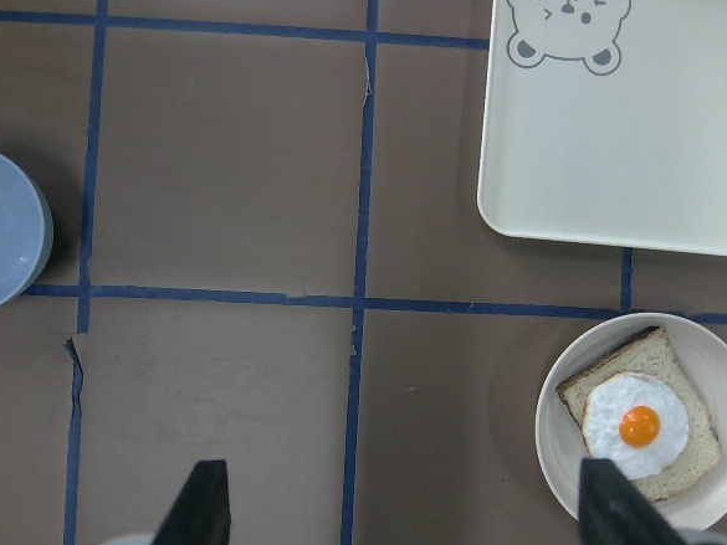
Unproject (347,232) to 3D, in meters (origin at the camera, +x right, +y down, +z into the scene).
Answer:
(-0.014, -0.035, 0.510)

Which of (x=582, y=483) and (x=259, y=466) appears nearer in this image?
(x=582, y=483)

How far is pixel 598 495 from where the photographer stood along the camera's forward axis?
0.444 ft

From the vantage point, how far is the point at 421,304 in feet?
1.681

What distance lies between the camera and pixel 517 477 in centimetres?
51.5

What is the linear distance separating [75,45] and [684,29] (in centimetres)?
54.6

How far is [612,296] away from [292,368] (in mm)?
293

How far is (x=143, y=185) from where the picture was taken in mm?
502

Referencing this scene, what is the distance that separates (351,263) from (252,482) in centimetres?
20.9

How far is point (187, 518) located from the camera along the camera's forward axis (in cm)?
11.8

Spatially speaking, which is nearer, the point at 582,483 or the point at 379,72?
the point at 582,483

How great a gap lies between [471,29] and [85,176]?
1.203 ft

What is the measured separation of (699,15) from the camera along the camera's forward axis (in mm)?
527

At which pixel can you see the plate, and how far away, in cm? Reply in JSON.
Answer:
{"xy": [562, 466], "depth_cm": 50.6}

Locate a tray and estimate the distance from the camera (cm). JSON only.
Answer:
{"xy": [624, 130], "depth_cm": 52.2}

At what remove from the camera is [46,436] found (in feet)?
1.622

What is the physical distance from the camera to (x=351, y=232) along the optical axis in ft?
1.674

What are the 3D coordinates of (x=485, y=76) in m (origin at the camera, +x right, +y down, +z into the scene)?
(0.109, -0.176, 0.518)
